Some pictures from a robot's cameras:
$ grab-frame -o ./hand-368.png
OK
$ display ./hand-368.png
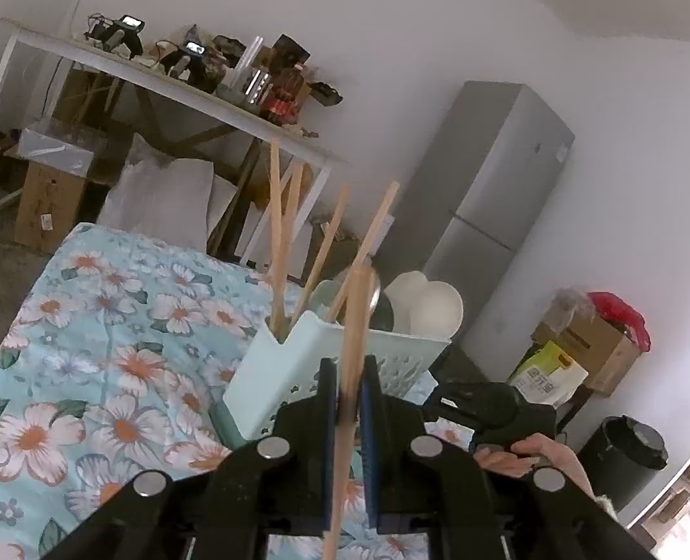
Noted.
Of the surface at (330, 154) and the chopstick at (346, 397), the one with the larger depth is the surface at (330, 154).
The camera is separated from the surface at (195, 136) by seventy inches.
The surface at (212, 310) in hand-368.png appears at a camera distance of seventeen inches.
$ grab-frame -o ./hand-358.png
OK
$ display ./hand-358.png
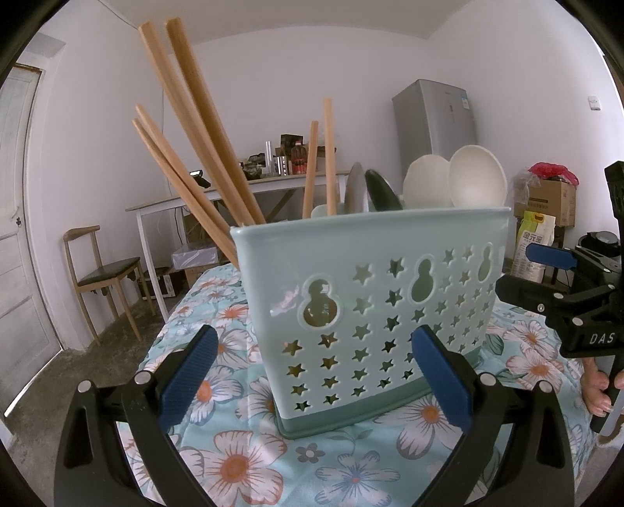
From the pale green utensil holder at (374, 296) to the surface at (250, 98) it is ninety-nine inches.
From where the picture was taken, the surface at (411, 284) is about five inches away.
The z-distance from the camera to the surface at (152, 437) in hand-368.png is nine inches.
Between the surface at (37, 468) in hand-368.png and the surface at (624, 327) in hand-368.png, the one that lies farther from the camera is the surface at (624, 327) in hand-368.png.
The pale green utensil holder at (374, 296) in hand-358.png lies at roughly four inches from the camera.
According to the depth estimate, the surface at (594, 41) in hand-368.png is eighty-six inches from the camera.
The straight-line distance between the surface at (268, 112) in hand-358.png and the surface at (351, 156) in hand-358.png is thirty-six inches.
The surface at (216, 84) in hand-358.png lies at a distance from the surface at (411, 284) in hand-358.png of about one hundred seven inches.
